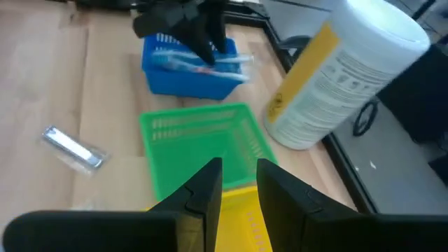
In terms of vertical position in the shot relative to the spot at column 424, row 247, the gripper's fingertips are further up.
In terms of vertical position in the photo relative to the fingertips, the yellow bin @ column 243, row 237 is further down.
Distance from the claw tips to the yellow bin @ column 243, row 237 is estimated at 8.0 inches.
